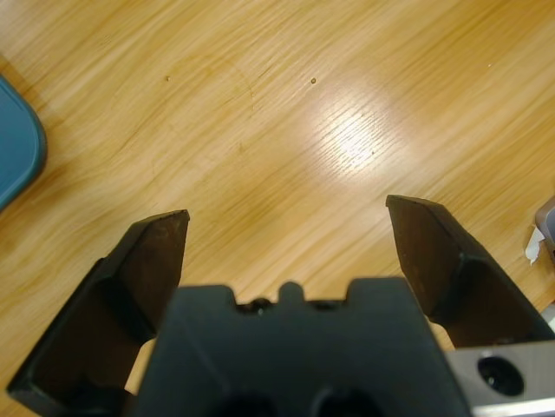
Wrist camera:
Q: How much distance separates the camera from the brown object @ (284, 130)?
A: ~188 mm
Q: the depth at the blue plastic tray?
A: ~160 mm
